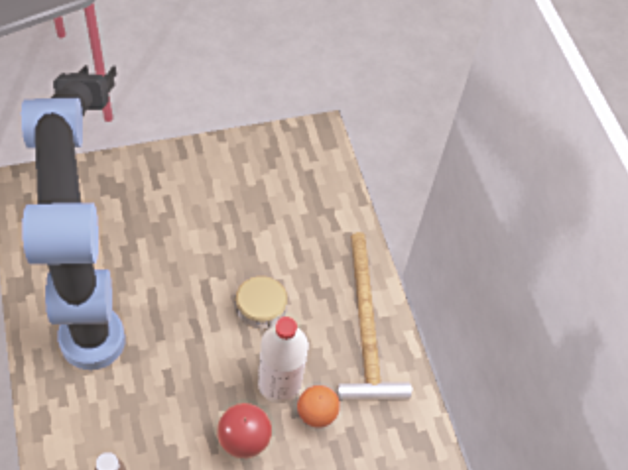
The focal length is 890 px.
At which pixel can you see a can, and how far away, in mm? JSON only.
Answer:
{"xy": [260, 301], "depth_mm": 1437}

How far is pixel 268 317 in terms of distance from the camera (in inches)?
56.01

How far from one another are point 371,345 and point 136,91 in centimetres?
152.0

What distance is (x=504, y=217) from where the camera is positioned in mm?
1703

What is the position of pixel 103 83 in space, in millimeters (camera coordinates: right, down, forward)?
(-363, -261, 1528)

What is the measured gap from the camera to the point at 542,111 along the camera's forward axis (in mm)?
1504

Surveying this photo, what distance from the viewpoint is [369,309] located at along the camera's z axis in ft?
4.78

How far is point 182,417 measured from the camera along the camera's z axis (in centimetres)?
134.9

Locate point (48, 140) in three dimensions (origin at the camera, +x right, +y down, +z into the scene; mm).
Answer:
(-399, -143, 1321)

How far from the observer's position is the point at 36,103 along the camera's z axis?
55.55 inches

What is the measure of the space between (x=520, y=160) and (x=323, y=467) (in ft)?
2.13

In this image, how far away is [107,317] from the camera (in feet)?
4.15

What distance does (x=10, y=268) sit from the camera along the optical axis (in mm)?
1474
